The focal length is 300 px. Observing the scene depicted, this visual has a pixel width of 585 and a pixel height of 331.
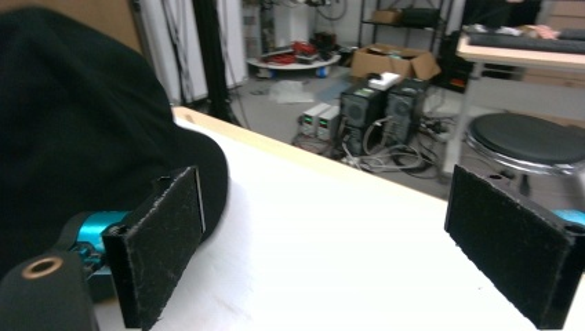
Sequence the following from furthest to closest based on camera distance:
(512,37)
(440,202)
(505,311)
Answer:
(512,37)
(440,202)
(505,311)

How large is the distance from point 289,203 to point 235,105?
2.12m

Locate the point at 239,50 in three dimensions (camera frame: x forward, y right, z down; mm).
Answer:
(2548, -452, -977)

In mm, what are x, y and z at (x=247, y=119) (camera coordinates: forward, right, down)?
(2228, -332, -339)

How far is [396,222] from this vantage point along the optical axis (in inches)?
15.37

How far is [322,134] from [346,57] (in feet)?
5.48

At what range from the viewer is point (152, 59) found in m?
1.87

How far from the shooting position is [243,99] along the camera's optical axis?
252.8cm

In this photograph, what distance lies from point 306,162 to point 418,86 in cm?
144.4

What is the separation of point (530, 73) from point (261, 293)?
8.080 feet

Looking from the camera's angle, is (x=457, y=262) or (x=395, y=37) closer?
(x=457, y=262)

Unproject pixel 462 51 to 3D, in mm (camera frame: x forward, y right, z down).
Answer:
(1149, 657, -437)

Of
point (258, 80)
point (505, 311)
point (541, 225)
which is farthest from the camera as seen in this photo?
point (258, 80)

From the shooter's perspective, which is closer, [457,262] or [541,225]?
[541,225]

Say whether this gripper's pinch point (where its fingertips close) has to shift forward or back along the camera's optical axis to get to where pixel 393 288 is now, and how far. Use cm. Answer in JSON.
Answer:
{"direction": "forward", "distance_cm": 20.0}

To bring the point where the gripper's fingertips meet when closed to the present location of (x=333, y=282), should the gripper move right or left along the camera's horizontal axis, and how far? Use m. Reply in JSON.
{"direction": "right", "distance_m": 0.035}

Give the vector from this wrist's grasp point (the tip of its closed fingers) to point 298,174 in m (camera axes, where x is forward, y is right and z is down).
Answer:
(0.373, 0.001, 0.009)

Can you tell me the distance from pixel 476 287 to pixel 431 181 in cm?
132.5

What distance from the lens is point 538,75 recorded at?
197.5cm

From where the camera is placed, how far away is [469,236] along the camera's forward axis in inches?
3.47

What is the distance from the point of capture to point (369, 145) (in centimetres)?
172.9

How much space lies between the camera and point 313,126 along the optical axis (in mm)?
1893

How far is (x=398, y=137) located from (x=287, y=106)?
38.90 inches

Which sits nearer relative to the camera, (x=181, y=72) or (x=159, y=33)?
(x=181, y=72)

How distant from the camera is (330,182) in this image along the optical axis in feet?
1.53

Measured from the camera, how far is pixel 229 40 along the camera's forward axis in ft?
8.07

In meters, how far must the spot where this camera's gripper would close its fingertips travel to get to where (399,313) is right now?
0.24
